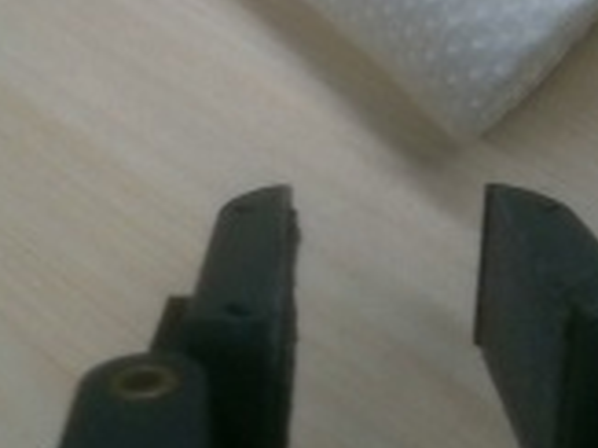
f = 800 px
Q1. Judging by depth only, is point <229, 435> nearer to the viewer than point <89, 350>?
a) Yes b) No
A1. a

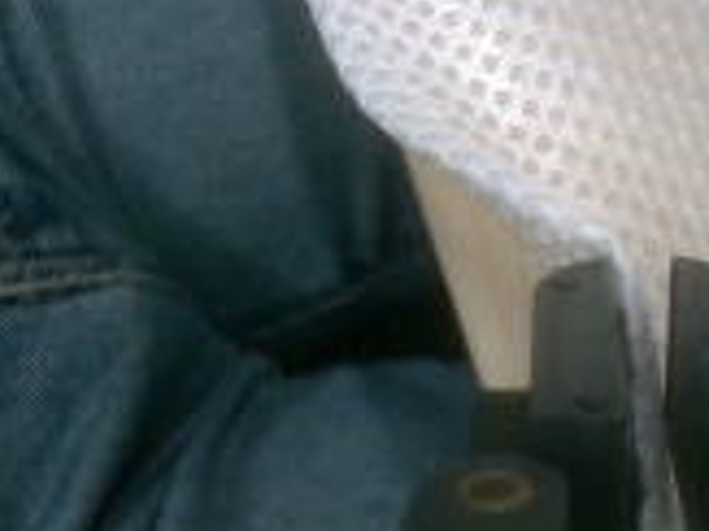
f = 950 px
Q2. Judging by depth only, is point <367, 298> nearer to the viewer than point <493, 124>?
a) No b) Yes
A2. a

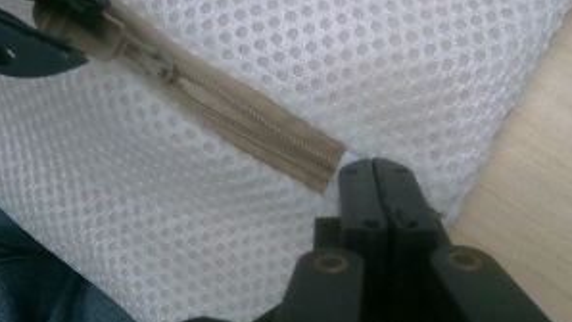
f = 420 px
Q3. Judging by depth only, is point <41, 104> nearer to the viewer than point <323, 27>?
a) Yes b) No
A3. b

